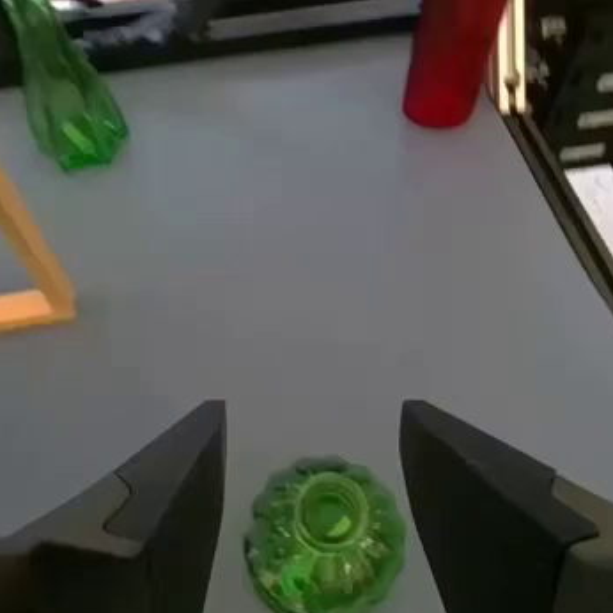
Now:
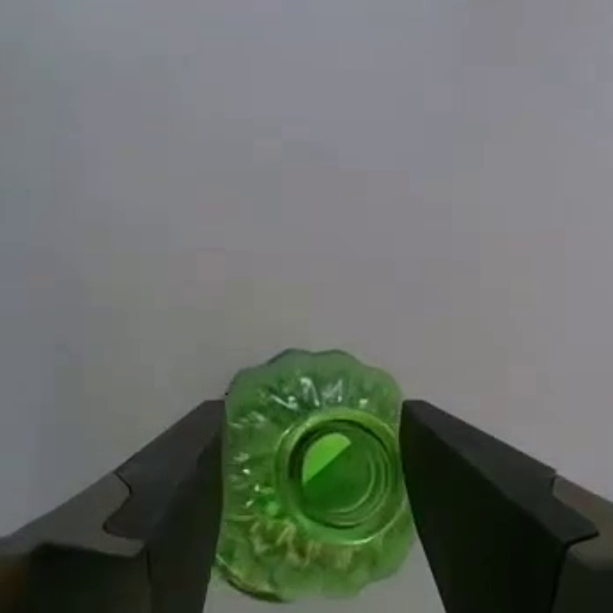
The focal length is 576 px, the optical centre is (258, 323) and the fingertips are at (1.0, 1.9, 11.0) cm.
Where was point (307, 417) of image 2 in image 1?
[309, 478]
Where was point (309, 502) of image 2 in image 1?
[315, 532]
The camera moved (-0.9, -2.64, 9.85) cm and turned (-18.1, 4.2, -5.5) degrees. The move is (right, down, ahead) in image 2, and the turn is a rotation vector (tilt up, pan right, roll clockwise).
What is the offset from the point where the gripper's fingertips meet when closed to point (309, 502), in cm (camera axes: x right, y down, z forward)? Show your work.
Same point in image 1: (315, 532)
Lens distortion: small
Without the rotation = (315, 532) rotated by (18.1, -4.2, 5.5) degrees = (260, 344)
Shift in y = 344 − 502 = -158 px
Pixels from centre = 344 − 323 = 21 px
Depth = (focal length × move down − pixels from centre × move ahead) ÷ shift = (576 × (-2.64) − 21 × 9.85) ÷ (-158) = (-1520.64 − 206.85) ÷ (-158) = -1727.49 ÷ (-158) = 10.9 cm
Right of the camera = (x − centre x) × depth ÷ focal length = (309 − 258) × 10.9 ÷ 576 = 1.0 cm
Down from the camera = (y − centre y) × depth ÷ focal length = (502 − 323) × 10.9 ÷ 576 = 3.4 cm
From the fingertips = (right, down, depth) − fingertips = (1.0, 3.4, 10.9) − (1.0, 1.9, 11.0) = (0.0, 1.5, -0.1) cm
Between the fingers? maybe
